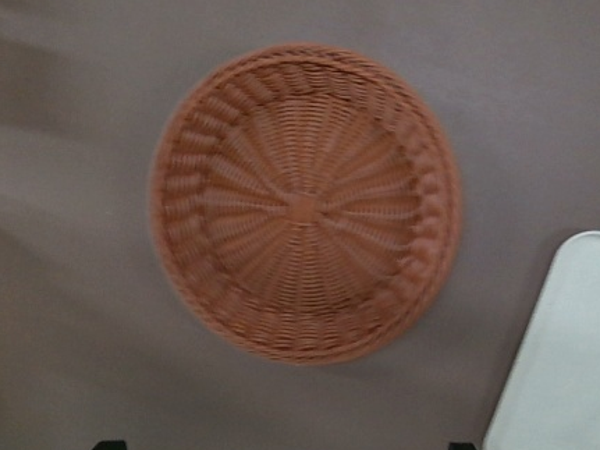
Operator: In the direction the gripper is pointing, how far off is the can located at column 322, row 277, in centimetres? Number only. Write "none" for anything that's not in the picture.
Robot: none
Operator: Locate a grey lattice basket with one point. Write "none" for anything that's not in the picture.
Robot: none
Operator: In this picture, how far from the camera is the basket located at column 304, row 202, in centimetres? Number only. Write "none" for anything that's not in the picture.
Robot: 53.3
